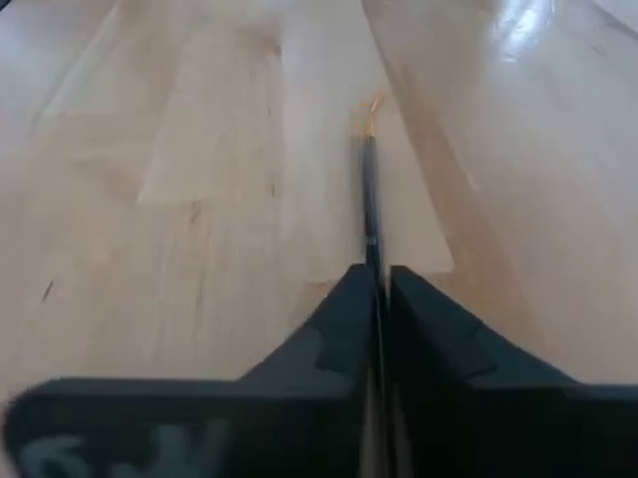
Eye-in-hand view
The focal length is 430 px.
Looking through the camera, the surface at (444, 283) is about 0.093 m away.
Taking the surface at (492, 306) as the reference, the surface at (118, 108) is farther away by 0.043 m.
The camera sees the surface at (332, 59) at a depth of 0.153 m.
